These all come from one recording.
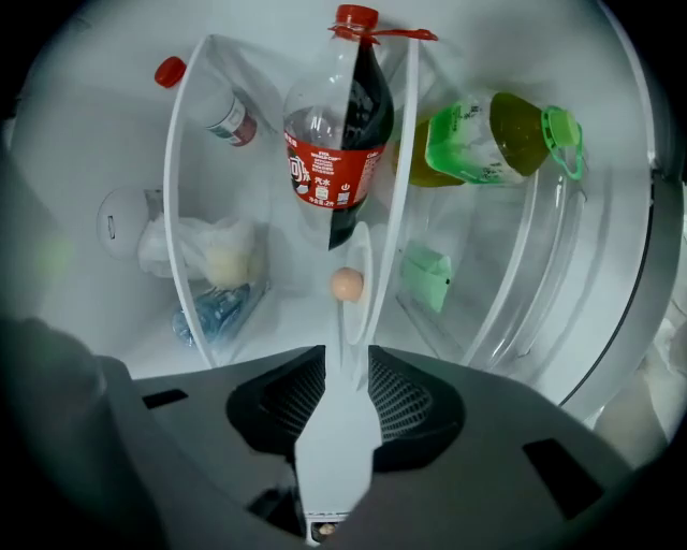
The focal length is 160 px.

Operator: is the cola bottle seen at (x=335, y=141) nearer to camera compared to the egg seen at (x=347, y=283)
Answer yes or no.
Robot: yes
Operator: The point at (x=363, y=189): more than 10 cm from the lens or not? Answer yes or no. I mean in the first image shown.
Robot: yes
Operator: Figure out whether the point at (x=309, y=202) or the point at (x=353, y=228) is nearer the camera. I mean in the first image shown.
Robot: The point at (x=309, y=202) is the nearer one.
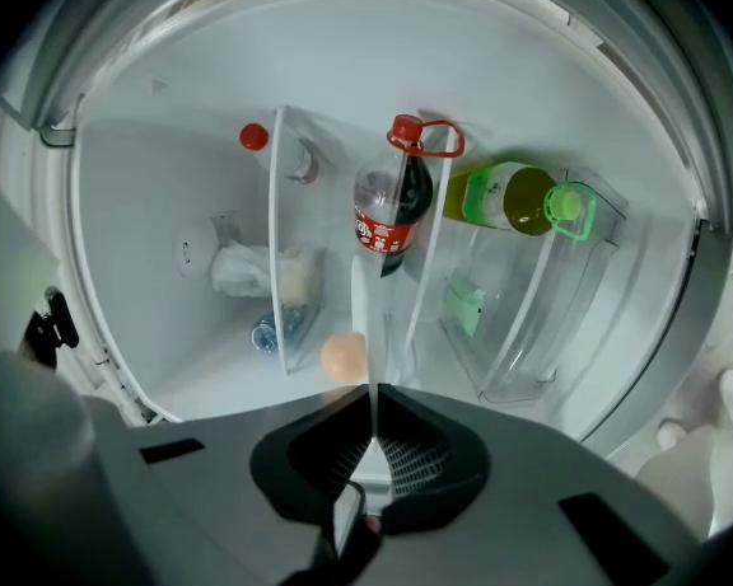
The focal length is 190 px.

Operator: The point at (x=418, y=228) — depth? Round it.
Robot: Close to 26 cm.
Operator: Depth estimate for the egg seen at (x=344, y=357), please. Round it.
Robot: Approximately 14 cm.
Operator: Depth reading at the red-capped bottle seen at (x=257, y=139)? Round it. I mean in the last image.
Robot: That's 18 cm.
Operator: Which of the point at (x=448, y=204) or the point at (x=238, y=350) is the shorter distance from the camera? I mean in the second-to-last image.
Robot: The point at (x=238, y=350) is in front.
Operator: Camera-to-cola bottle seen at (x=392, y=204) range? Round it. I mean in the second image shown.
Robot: I'd say 22 cm.
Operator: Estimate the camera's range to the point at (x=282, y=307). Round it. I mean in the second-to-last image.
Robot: 35 cm or so.
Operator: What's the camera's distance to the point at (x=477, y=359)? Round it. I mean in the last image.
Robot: I'd say 41 cm.
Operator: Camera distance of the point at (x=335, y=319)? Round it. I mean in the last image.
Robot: 52 cm.
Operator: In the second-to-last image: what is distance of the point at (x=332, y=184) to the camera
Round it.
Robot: The camera is 15 cm from the point at (x=332, y=184).
